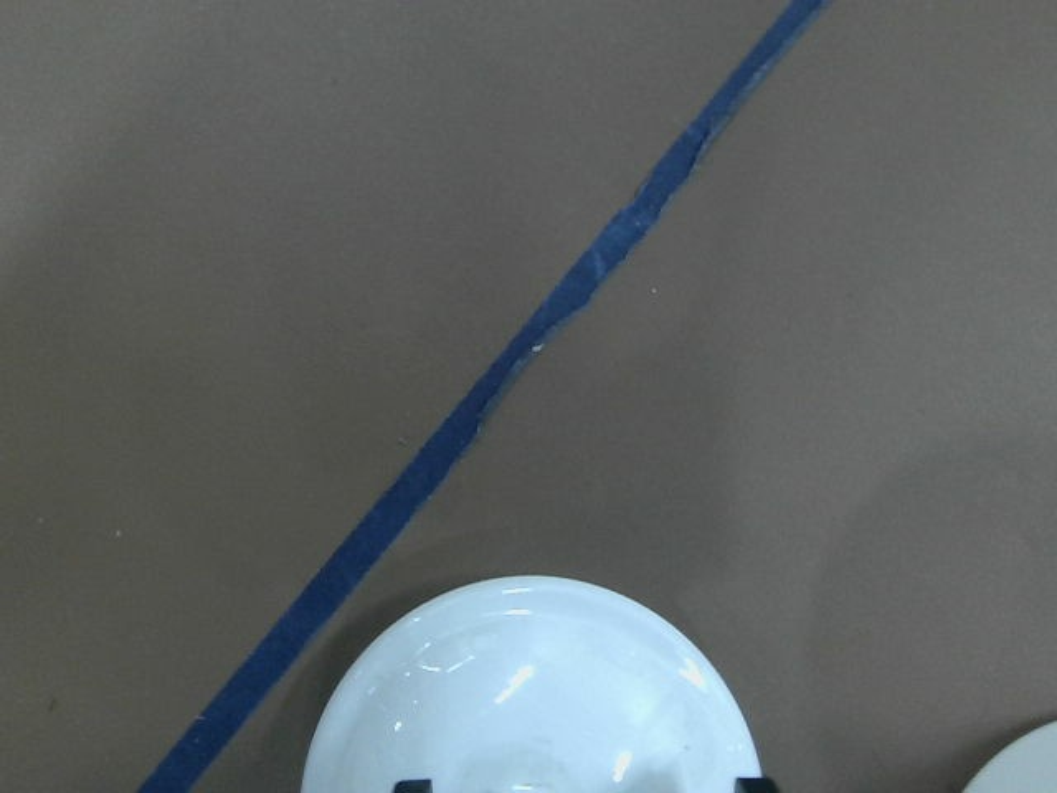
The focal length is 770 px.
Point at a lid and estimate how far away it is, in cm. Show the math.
Pixel: (530, 694)
Opposite edges: (337, 683), (725, 683)
Apparent span = 725 - 337 = 388 px
True span ~ 9.2 cm
Depth = focal length * true span / apparent span = 770 * 9.2 / 388 = 18.3 cm
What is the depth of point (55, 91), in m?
0.205
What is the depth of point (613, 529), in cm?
19.2
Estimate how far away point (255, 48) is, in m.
0.205
